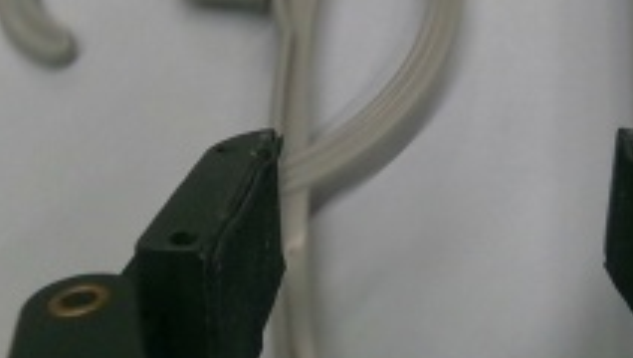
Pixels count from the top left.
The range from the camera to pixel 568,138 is 16.8 centimetres.
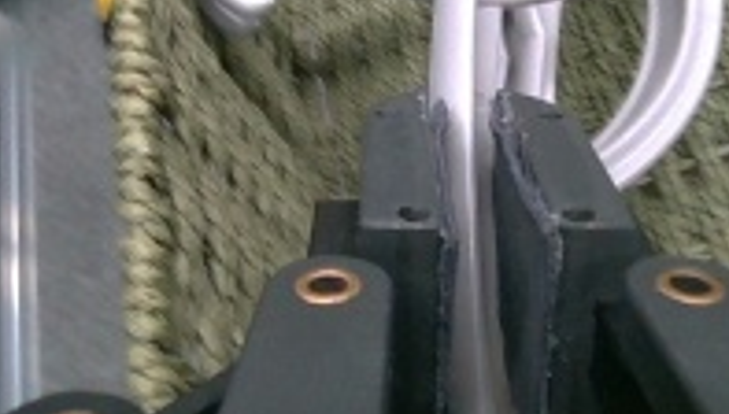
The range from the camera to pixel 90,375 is 98.3 centimetres.
